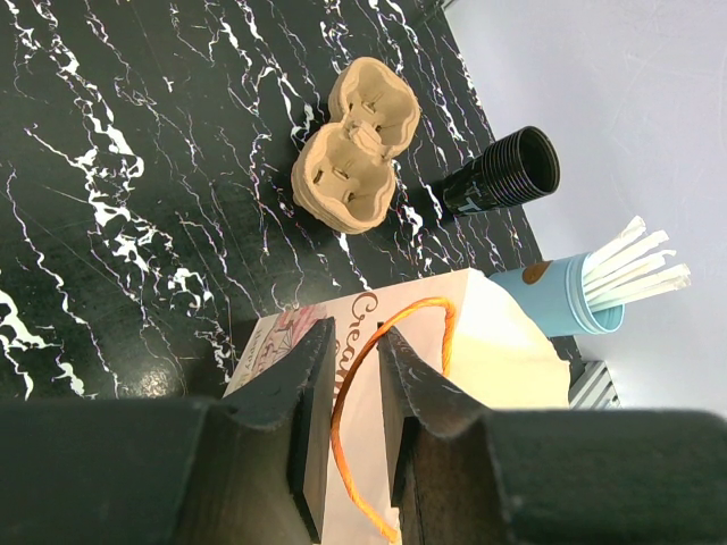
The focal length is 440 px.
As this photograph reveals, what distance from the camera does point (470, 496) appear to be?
46 millimetres

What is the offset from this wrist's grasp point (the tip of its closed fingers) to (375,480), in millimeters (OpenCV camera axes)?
(7, 74, 52)

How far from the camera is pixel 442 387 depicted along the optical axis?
89 millimetres

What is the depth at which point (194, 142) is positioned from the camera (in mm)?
445

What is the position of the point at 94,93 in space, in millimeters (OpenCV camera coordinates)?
(-245, -166, 397)

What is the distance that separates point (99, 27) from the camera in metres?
0.41

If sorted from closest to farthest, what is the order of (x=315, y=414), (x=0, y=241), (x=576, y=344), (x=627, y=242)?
(x=315, y=414) < (x=0, y=241) < (x=627, y=242) < (x=576, y=344)

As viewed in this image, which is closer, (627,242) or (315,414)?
(315,414)

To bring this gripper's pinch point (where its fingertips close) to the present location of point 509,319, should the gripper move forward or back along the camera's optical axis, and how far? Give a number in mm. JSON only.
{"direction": "forward", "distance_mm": 114}

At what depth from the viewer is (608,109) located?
672 mm

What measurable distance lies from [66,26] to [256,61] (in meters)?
0.18

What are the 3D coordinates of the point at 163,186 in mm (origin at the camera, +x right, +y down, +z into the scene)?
(-192, -85, 418)

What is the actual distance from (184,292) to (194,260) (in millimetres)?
32

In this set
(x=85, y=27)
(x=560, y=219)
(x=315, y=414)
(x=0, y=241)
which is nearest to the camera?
(x=315, y=414)

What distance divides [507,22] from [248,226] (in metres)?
0.58

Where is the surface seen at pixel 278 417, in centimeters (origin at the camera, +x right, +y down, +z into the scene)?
(-1.3, 2.2, 6.8)

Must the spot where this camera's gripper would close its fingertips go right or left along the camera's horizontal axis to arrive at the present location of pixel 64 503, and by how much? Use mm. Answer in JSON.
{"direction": "left", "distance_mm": 18}

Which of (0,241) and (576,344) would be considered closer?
(0,241)

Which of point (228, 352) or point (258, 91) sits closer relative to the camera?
point (228, 352)

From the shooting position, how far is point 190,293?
1.362ft

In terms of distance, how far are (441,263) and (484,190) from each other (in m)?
0.12

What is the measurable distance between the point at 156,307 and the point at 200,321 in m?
0.04

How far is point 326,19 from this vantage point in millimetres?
580

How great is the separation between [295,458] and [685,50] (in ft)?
2.47

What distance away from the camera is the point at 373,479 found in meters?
0.20

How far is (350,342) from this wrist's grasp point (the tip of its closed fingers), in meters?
0.13

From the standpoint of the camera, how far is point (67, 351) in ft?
1.15
